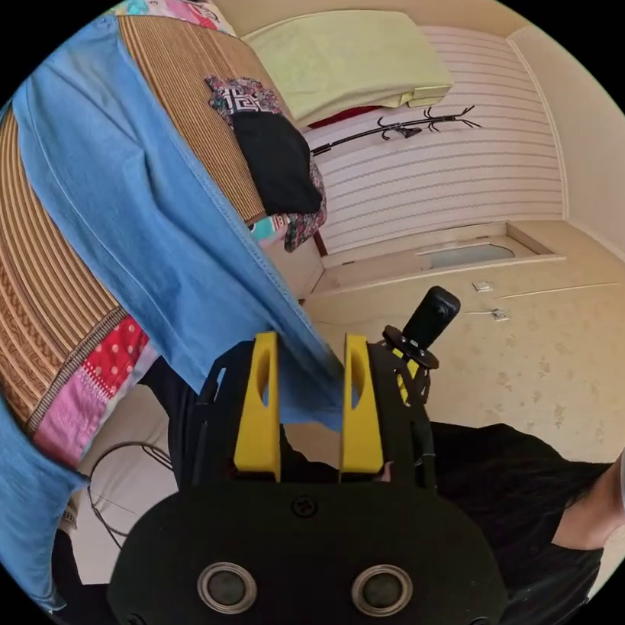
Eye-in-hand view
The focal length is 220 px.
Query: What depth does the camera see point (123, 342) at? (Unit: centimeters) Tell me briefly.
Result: Relative to the camera, point (123, 342) sits at a depth of 21.5 centimeters.
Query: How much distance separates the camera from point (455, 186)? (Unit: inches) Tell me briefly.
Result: Point (455, 186) is at a depth of 57.2 inches.
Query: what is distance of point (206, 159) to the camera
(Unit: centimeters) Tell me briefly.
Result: Measured from the camera, point (206, 159) is 30.0 centimeters away.
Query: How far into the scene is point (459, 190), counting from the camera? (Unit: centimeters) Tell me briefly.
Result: The estimated depth of point (459, 190) from the camera is 145.7 centimeters.
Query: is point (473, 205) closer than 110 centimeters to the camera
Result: No.
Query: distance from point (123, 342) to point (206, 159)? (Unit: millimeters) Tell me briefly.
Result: From point (123, 342) to point (206, 159) it is 318 millimeters.
